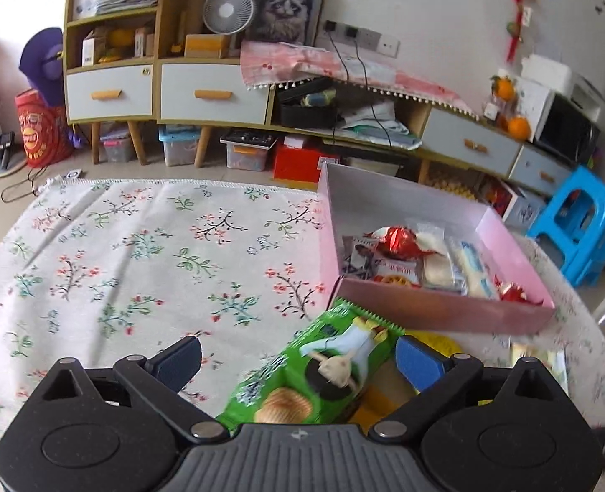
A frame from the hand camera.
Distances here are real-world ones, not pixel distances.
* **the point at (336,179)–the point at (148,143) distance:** 967 mm
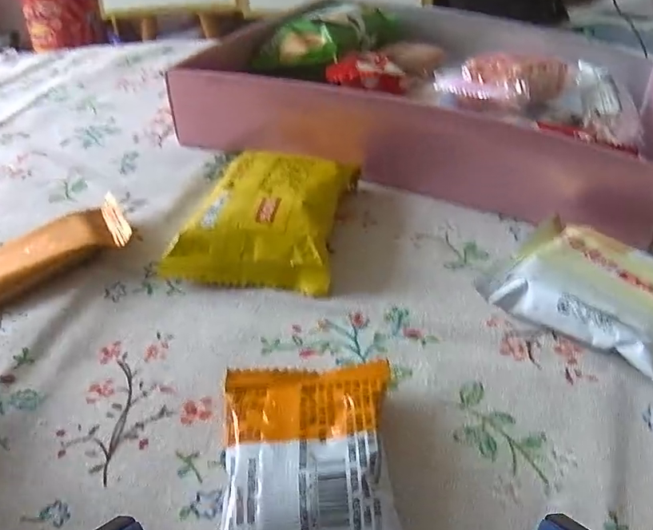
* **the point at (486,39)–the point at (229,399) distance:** 332 mm
